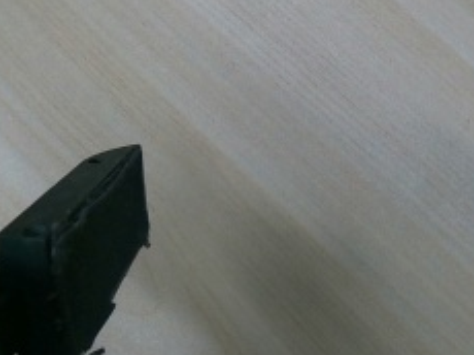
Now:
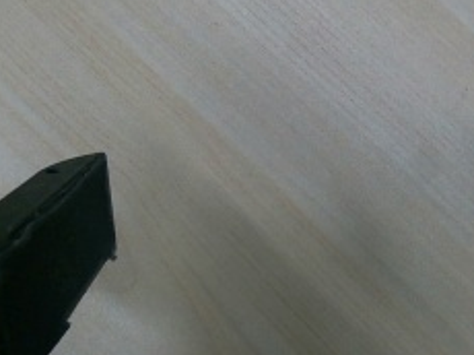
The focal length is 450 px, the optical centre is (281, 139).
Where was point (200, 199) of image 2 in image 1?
[219, 227]
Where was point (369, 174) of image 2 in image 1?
[377, 203]
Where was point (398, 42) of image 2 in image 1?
[403, 78]
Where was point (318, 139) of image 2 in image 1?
[328, 170]
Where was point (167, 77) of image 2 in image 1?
[188, 113]
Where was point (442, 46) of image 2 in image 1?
[444, 81]
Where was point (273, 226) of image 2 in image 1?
[286, 252]
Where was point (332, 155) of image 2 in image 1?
[342, 185]
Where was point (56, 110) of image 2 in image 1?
[86, 145]
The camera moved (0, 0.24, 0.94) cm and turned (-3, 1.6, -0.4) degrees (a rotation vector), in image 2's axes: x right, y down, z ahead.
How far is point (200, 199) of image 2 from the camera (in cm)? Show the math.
Same point in image 1: (219, 227)
Lens distortion: small
Without the rotation = (219, 227) rotated by (3, -1.6, 0.4) degrees = (206, 203)
Shift in x = 206 - 200 = 6 px, too small to triangulate
Estimated depth ≈ 12.6 cm
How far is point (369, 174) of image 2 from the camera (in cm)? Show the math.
Same point in image 1: (377, 203)
Lens distortion: small
Without the rotation = (377, 203) rotated by (3, -1.6, 0.4) degrees = (363, 179)
Shift in x = 363 - 369 = -6 px, too small to triangulate
Estimated depth ≈ 13.3 cm
